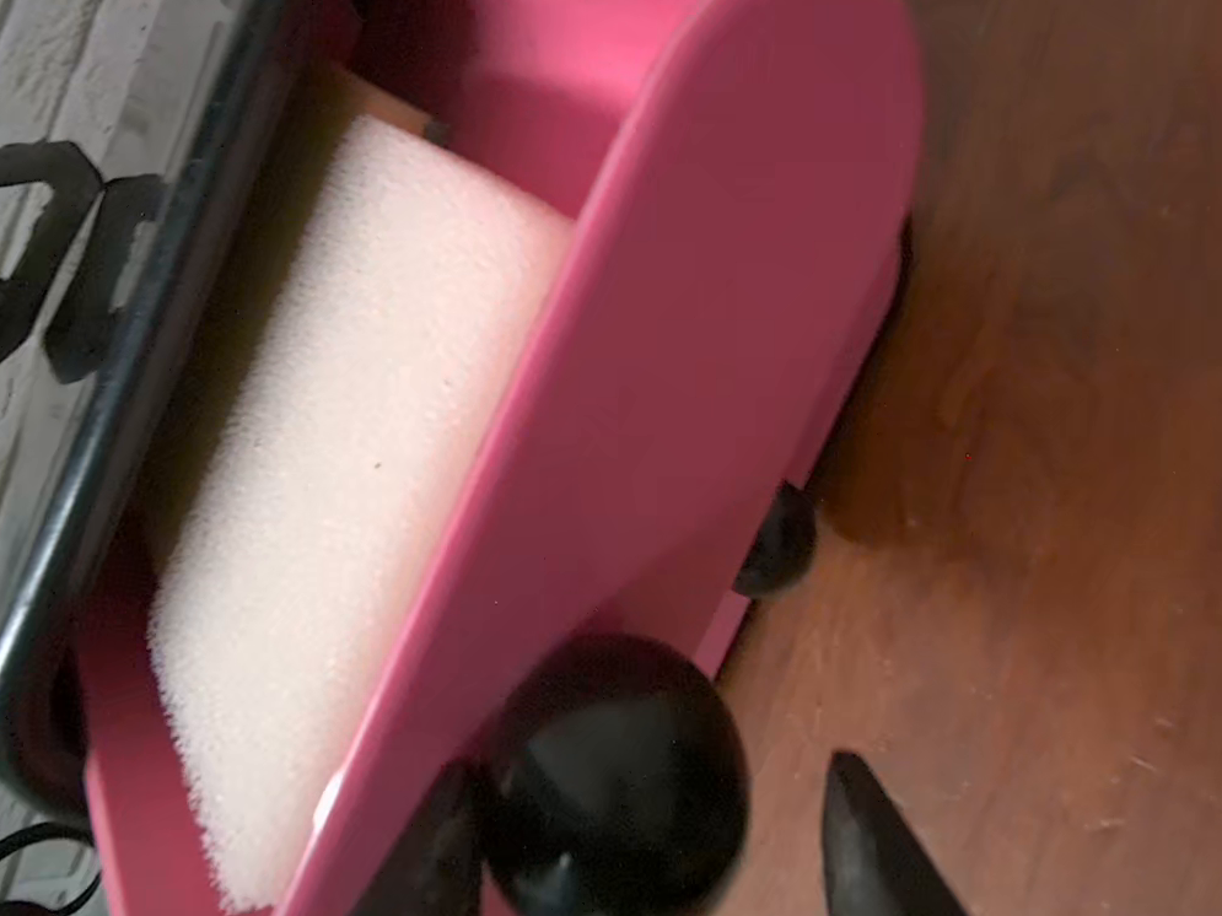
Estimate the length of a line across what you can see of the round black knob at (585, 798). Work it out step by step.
True span: about 2.7 cm
Edge pixels: (485, 798), (748, 798)
Apparent span = 748 - 485 = 263 px
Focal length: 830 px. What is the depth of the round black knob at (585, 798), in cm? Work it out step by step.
Distance from the camera = focal length * true span / apparent span = 830 * 2.7 / 263 = 8.5 cm
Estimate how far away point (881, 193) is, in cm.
10.4
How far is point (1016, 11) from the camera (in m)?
0.24
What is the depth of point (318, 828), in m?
0.09
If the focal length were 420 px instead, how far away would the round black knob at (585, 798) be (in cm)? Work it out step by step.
Distance from the camera = focal length * true span / apparent span = 420 * 2.7 / 263 = 4.3 cm
